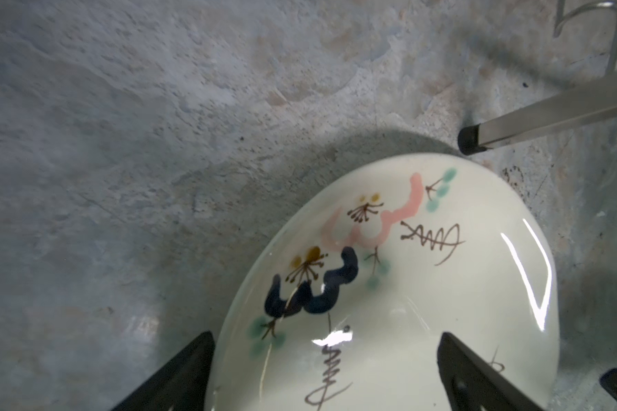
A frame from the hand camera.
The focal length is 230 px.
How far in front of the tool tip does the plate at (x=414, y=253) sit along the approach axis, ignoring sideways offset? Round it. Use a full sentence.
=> For the fingertips to be even with the plate at (x=414, y=253), the arm must advance 4 centimeters.
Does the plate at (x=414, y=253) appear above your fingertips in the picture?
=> Yes.
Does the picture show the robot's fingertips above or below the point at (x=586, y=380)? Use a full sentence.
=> The robot's fingertips appear above the point at (x=586, y=380) in the picture.
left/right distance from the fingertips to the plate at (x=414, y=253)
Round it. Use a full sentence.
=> The side offset from the fingertips to the plate at (x=414, y=253) works out to 5 centimeters right.
